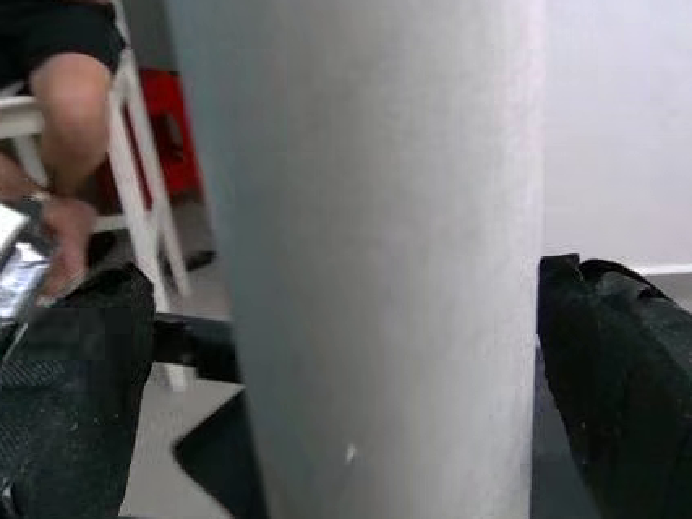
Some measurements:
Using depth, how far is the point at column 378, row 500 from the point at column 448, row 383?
1.5 cm.
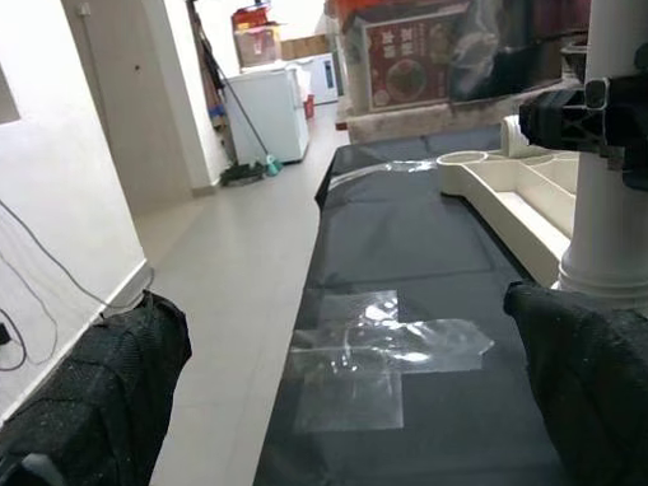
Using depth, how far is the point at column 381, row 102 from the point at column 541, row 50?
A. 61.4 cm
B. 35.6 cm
B. 35.6 cm
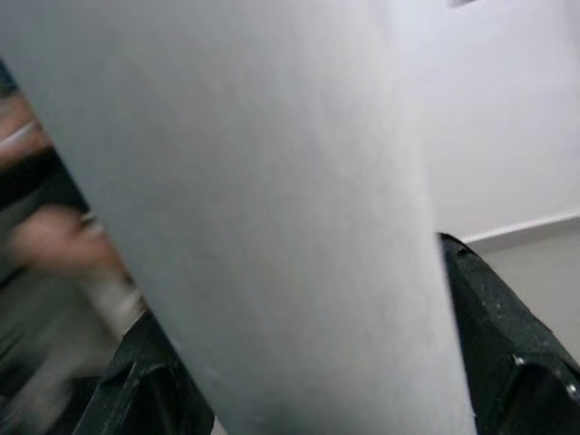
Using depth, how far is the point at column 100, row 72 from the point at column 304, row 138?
2.6 cm.
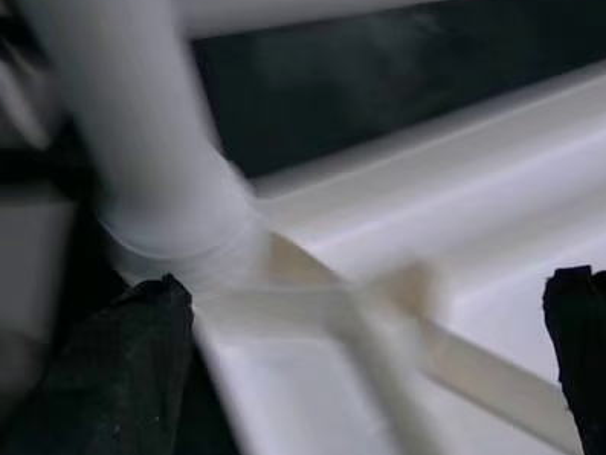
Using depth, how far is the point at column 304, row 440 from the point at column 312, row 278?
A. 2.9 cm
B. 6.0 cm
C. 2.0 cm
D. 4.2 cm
B. 6.0 cm
